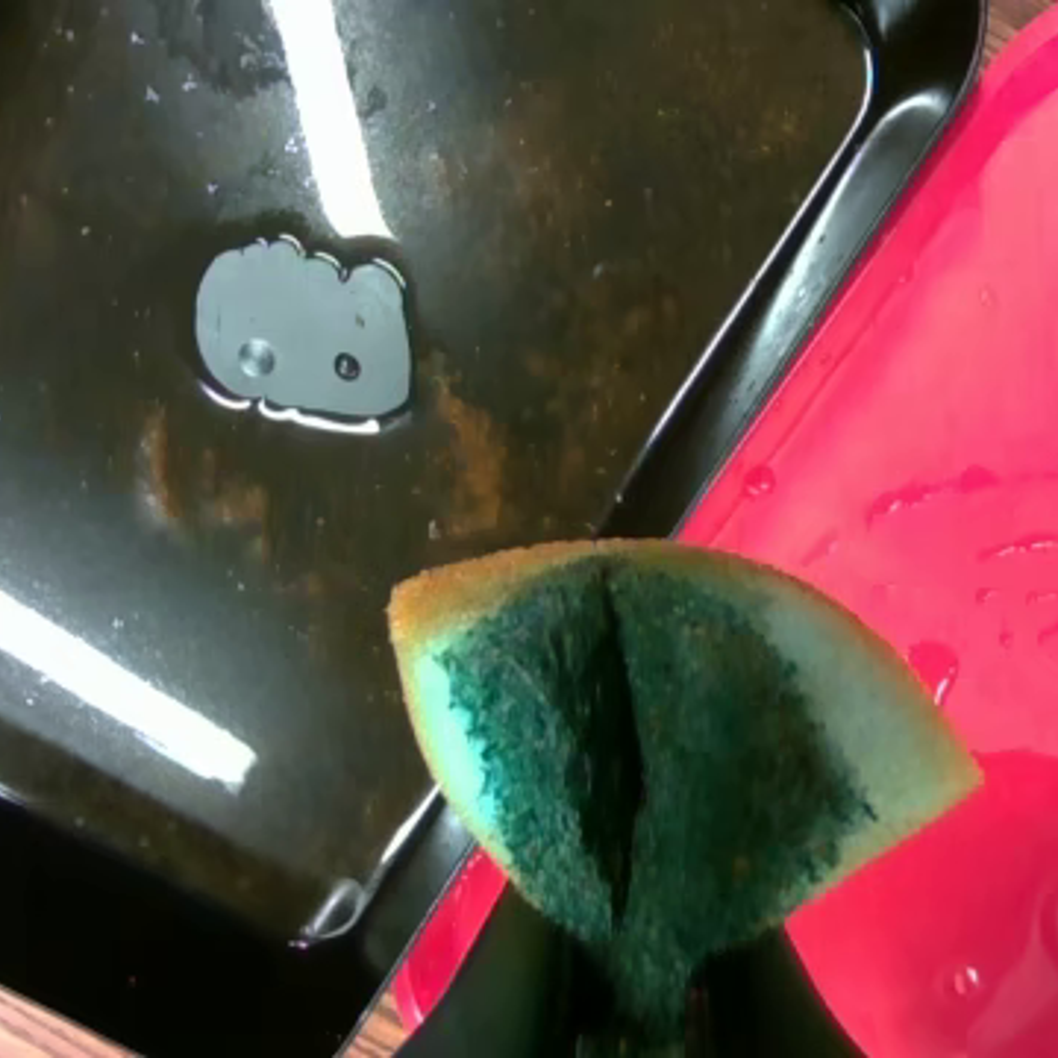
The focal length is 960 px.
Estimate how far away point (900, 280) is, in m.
0.207
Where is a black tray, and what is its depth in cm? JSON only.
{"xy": [183, 965], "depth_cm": 22.3}
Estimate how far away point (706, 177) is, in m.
0.202
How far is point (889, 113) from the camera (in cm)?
19.3
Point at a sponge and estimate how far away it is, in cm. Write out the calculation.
Pixel: (686, 739)
Edges: (486, 848), (824, 599)
Size in pixels = sqrt((824 - 486)^2 + (848 - 599)^2) = 420 px
True size ≈ 3.4 cm
Distance = focal length * true size / size in pixels = 960 * 3.4 / 420 = 7.8 cm
